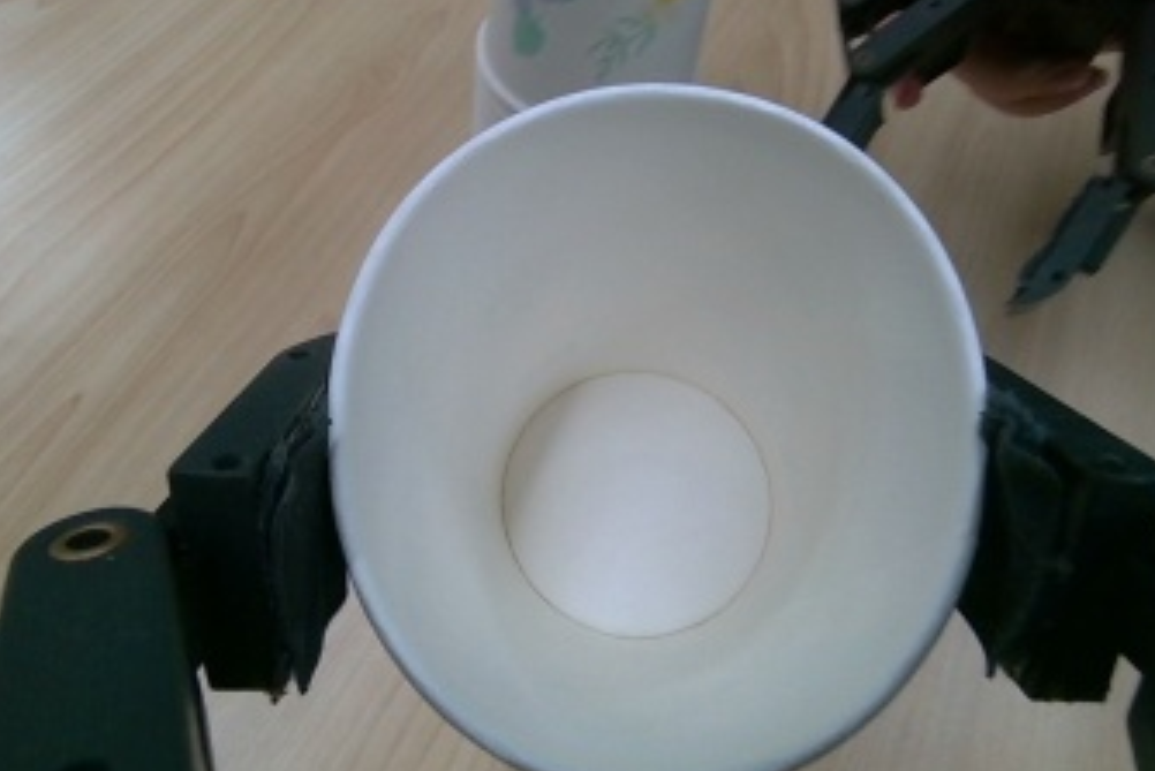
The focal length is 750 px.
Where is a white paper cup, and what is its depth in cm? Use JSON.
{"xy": [655, 395], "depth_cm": 14.2}
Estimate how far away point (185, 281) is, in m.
0.303
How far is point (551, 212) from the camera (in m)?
0.099
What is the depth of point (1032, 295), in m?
0.206
